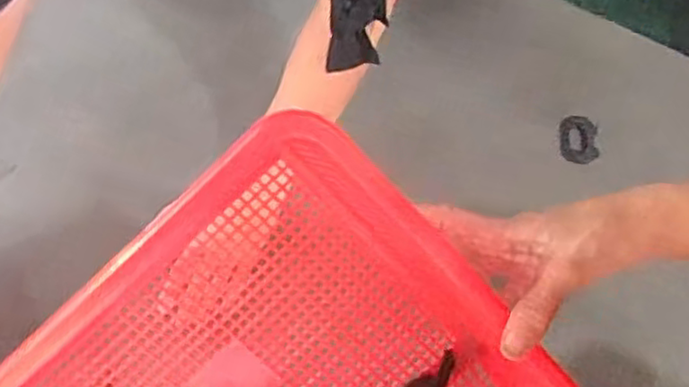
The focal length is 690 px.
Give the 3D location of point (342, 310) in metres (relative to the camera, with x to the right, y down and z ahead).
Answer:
(-0.001, 0.081, 0.477)

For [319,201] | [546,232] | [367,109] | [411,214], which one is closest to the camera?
[411,214]

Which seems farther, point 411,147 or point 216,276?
point 411,147

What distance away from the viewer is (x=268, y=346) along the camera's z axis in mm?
474

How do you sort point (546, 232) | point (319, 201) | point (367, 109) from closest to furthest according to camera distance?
point (546, 232), point (319, 201), point (367, 109)

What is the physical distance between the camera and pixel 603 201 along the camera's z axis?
1.284ft

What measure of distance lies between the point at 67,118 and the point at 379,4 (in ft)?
1.357

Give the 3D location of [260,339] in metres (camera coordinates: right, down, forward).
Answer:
(-0.058, 0.101, 0.472)

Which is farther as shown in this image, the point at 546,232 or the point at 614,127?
the point at 614,127

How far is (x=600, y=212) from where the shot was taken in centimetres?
38.8

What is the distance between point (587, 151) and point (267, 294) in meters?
0.484

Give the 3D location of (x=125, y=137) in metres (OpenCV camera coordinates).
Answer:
(-0.253, -0.064, 0.799)

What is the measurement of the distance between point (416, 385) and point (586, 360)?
0.261 meters

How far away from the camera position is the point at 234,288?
46.1 cm

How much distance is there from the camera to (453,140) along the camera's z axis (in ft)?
2.531

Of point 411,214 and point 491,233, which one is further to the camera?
point 491,233

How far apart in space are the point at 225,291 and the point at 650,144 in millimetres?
573

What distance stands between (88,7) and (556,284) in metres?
0.666

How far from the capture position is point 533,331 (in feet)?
1.169

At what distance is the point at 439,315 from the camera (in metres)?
0.486

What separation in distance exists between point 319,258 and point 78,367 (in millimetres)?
175

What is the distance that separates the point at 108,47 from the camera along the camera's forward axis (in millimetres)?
809

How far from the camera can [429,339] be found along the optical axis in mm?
493
